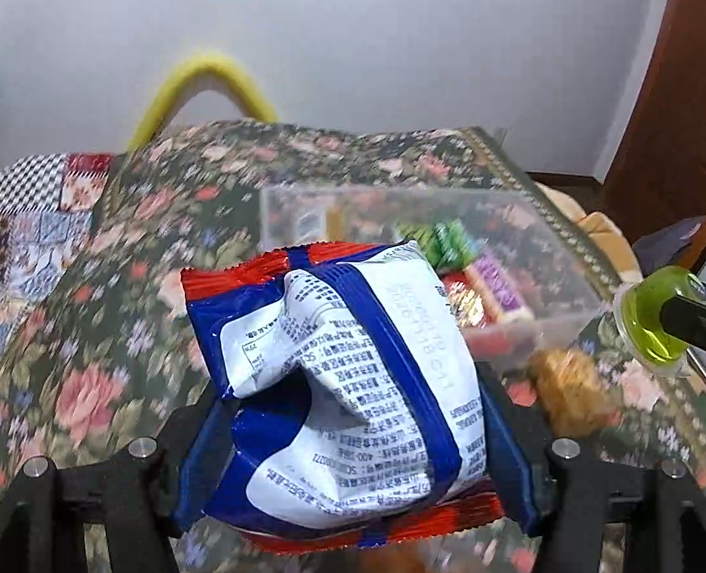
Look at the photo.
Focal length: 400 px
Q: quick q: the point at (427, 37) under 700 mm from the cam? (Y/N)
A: N
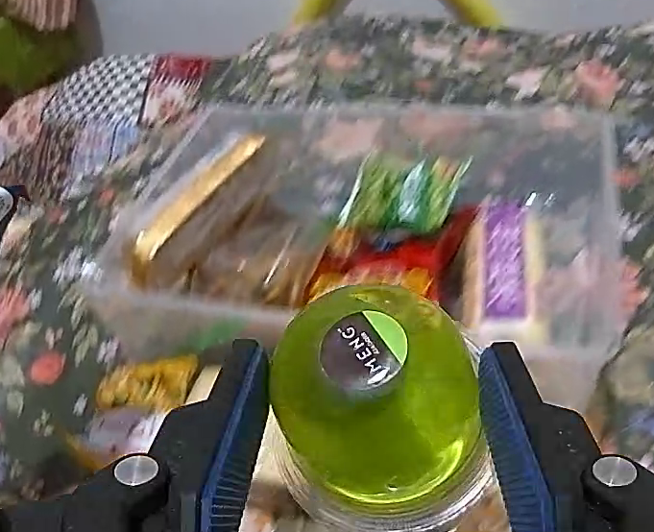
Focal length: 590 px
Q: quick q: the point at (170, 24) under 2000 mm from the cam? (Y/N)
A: Y
